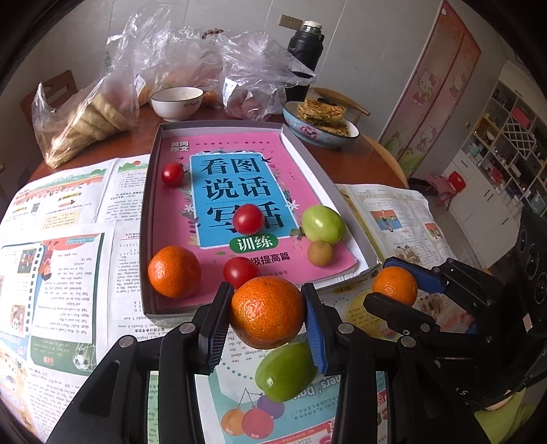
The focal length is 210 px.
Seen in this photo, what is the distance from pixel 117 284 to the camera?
0.162 m

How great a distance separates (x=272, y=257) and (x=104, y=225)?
0.202 meters

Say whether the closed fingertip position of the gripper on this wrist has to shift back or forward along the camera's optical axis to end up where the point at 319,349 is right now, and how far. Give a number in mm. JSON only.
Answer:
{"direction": "back", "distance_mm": 59}

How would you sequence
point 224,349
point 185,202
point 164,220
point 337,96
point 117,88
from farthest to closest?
1. point 337,96
2. point 117,88
3. point 185,202
4. point 164,220
5. point 224,349

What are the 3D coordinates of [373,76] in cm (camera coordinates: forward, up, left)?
(98.1, 104.1, -68.7)

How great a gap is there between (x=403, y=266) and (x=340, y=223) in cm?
8.3

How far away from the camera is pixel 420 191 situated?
2.069 m

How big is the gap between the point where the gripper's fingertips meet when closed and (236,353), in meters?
0.076

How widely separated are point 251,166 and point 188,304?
21.1 cm

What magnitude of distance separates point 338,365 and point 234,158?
0.298 m

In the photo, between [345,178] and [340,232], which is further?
[345,178]

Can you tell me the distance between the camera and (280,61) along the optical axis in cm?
36.0

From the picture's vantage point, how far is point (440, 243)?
32.7 centimetres

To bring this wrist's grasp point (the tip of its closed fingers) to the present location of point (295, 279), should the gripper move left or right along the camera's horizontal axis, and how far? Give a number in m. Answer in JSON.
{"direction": "right", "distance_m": 0.025}

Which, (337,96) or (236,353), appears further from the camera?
(337,96)

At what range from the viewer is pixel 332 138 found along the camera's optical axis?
0.372 metres

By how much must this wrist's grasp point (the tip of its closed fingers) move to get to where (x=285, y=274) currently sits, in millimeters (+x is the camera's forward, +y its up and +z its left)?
(72, -5, -16)

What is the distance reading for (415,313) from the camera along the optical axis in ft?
0.348

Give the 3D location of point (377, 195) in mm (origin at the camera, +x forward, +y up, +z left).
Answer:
(347, 70, -199)

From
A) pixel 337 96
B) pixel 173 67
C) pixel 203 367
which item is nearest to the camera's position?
pixel 203 367

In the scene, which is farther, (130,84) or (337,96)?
(337,96)

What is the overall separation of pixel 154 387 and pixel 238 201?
216 mm

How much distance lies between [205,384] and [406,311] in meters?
0.159

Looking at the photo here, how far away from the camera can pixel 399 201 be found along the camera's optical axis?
0.367 metres

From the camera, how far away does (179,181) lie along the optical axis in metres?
0.235

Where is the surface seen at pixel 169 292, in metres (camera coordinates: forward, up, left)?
(0.140, -0.043, 0.074)

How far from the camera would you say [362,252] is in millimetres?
223
